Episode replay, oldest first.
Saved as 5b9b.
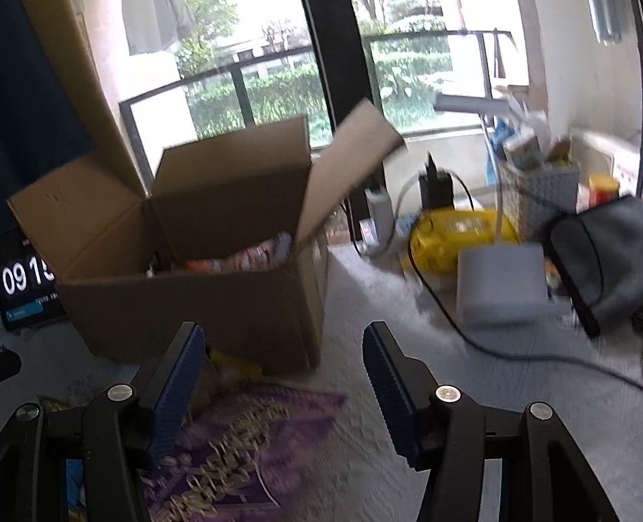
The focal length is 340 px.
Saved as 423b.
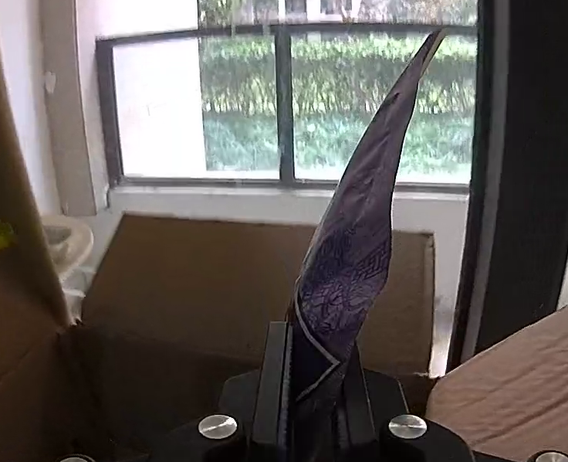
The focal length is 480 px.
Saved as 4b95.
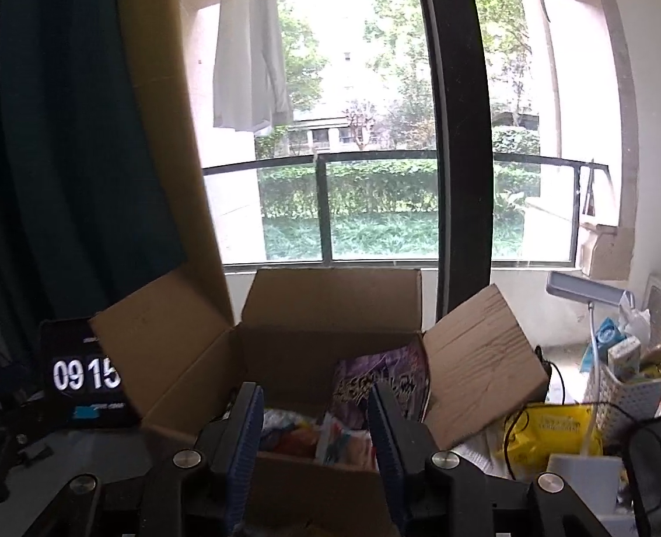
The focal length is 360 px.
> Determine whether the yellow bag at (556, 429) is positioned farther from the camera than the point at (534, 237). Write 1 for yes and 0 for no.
0
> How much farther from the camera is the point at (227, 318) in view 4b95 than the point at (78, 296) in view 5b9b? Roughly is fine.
23 cm
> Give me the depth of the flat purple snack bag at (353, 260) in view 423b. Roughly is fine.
10 cm
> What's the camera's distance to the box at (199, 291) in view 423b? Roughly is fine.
34 cm
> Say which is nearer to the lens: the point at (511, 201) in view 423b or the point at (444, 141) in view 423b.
the point at (511, 201) in view 423b
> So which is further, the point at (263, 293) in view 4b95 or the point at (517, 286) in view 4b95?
the point at (517, 286) in view 4b95
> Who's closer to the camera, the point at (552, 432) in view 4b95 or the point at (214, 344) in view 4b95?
the point at (552, 432) in view 4b95
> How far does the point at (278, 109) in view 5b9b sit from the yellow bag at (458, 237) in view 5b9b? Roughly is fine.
172 cm
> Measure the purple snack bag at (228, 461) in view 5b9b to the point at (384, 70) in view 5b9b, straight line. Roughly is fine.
198 cm
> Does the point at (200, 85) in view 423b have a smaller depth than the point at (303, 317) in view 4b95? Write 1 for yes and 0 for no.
0
